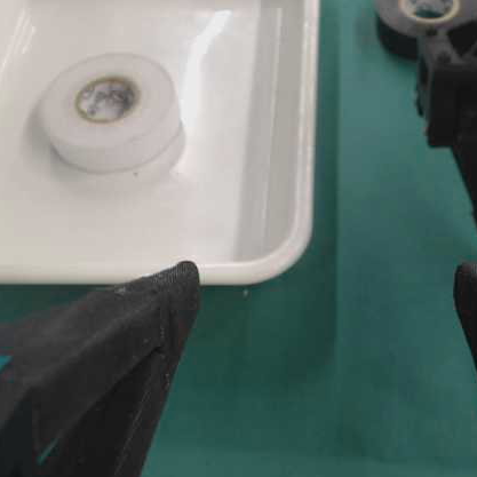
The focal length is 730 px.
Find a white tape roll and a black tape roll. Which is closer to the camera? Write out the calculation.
White tape roll: pixel (110, 111), depth ≈ 42.0 cm
Black tape roll: pixel (412, 8), depth ≈ 46.3 cm
Compare the depths: 42.0 < 46.3
Closer: white tape roll
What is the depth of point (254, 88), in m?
0.45
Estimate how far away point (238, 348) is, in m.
0.35
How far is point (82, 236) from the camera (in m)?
0.39
